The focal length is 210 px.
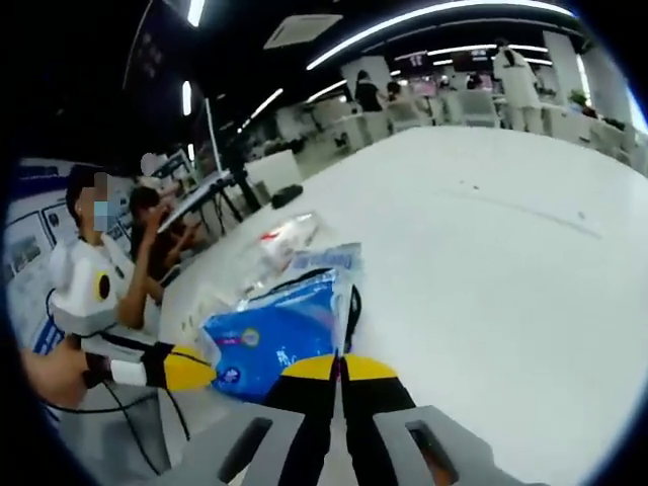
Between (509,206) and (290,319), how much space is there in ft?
1.059

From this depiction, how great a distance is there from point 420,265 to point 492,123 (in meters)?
2.475

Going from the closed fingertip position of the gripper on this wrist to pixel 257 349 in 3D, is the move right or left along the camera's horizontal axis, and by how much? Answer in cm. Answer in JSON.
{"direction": "left", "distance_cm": 7.2}

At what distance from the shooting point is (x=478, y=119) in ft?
5.325

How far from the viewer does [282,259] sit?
29.4 cm

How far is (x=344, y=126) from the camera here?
11.468 feet

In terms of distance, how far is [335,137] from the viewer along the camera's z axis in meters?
3.989

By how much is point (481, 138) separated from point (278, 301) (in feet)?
2.442

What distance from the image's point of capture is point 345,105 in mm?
4068

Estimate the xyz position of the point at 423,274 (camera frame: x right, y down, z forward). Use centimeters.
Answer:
(9.3, 2.2, 21.2)

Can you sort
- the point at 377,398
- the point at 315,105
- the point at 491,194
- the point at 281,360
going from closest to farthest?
the point at 377,398 < the point at 281,360 < the point at 491,194 < the point at 315,105

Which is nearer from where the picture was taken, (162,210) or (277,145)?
(162,210)

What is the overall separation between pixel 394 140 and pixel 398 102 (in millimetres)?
1841

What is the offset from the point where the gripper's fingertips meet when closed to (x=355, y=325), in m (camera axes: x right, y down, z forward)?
(0.007, 0.008, 0.055)

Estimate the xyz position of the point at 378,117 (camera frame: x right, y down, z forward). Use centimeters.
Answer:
(64.7, -204.5, 271.6)

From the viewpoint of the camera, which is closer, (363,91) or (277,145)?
(363,91)

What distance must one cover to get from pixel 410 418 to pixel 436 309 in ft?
0.472

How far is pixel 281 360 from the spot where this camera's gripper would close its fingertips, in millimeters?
57

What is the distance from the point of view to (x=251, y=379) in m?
0.136

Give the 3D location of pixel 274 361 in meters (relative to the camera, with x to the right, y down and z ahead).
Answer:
(-0.045, 0.081, 0.141)

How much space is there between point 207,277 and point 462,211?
49.1 cm

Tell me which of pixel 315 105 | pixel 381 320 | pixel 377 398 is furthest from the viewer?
pixel 315 105

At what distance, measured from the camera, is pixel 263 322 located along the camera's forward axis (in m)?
0.158

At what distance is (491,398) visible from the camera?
0.310 ft

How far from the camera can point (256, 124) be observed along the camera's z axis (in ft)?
12.715

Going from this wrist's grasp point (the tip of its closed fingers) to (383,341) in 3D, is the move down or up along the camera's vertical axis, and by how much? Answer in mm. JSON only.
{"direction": "down", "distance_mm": 21}

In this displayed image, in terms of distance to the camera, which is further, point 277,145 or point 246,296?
point 277,145
